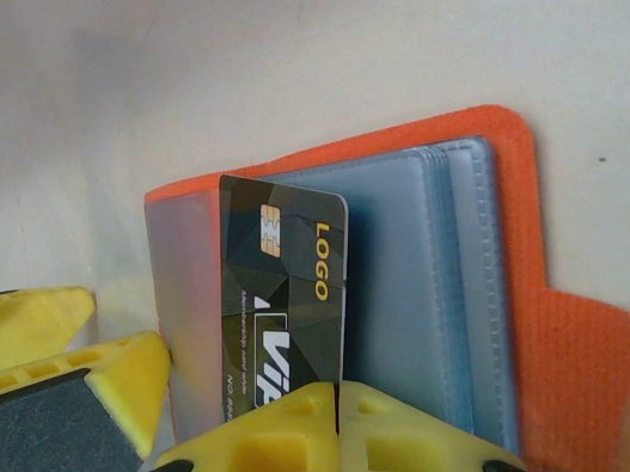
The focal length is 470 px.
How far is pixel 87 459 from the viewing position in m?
0.14

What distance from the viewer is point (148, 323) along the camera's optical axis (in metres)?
0.20

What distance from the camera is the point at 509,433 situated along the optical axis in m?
0.07

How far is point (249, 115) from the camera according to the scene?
0.425 feet

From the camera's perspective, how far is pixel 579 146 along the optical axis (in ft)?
0.22

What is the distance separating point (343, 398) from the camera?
83mm

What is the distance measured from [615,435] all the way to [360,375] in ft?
0.15

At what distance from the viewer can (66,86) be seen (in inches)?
9.98

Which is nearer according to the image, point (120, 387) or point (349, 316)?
point (349, 316)

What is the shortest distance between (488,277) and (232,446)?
47mm

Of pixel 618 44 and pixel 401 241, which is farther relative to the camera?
pixel 401 241

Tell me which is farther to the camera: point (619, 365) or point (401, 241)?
point (401, 241)

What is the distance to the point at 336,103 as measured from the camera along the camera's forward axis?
10.4 cm

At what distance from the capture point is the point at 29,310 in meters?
0.23

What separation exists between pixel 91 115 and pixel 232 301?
154 mm

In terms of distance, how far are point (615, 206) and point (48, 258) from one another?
337 mm

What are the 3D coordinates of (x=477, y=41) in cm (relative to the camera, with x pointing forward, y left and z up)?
(7.8, -2.7, 3.3)

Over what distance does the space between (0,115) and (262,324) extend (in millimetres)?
407

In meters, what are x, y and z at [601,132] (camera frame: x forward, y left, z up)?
(0.065, -0.041, 0.015)

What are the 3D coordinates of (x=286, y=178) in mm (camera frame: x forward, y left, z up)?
(114, 7, 14)

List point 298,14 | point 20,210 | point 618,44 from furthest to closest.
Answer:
point 20,210
point 298,14
point 618,44

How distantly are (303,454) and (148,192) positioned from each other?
0.14m

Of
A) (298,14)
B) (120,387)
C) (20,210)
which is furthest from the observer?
(20,210)
